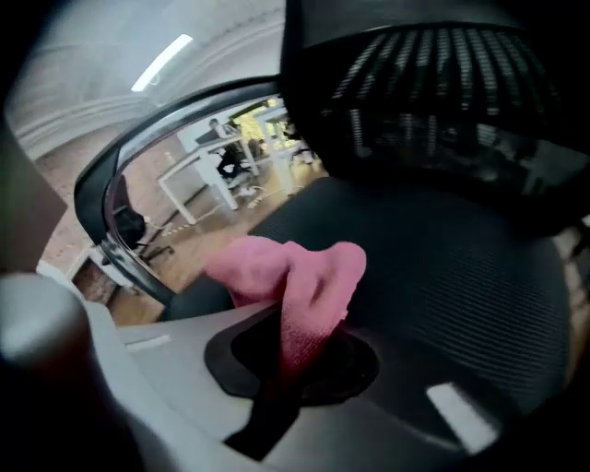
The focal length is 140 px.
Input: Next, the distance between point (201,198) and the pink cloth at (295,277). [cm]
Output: 310.7 cm
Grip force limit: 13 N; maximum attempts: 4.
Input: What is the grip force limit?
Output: 13 N
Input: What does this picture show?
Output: A fisheye view from a gripper holding something pink and soft over a black chair, with white desks in an office behind.
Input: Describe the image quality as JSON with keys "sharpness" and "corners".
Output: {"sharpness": "somewhat soft", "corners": "dark"}
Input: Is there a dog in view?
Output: No, none visible.
